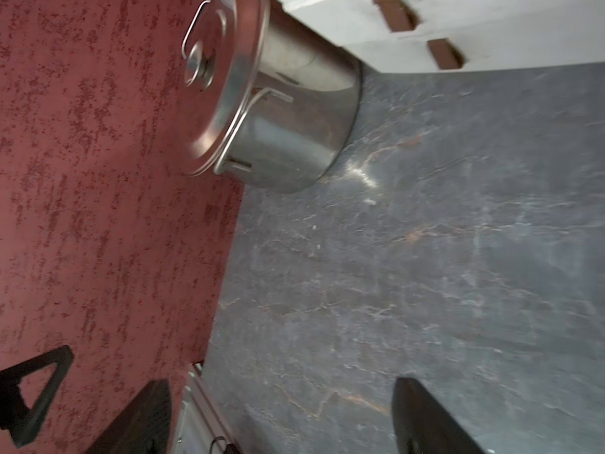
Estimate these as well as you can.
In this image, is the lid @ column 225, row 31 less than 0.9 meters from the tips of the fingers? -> Yes.
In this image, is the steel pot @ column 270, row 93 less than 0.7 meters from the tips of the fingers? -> Yes.
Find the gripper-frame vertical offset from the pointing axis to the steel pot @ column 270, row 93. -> Up: 0.033 meters.
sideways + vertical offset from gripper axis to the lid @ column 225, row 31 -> Left: 0.065 meters, up: 0.090 meters.
